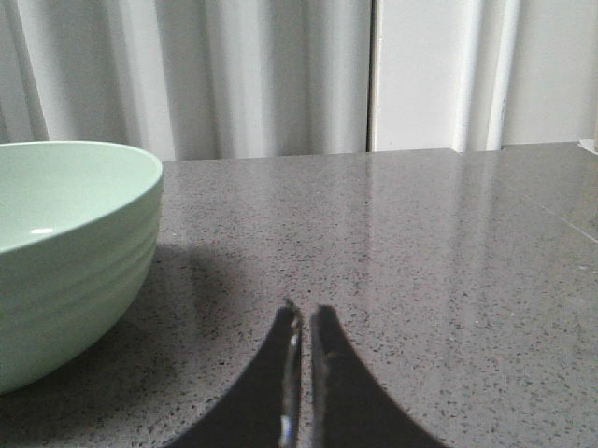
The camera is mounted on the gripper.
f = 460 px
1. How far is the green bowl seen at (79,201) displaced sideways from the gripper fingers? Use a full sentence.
Measured left/right from the fingertips, the green bowl sits 153 mm left.
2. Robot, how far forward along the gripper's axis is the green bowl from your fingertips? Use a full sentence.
For the fingertips to be even with the green bowl, the arm must advance 208 mm.
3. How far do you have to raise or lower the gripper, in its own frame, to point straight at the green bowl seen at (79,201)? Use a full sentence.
The up/down move of the end effector in its own frame that lines it up with the green bowl seen at (79,201) is 33 mm down.
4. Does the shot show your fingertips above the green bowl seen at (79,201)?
No.
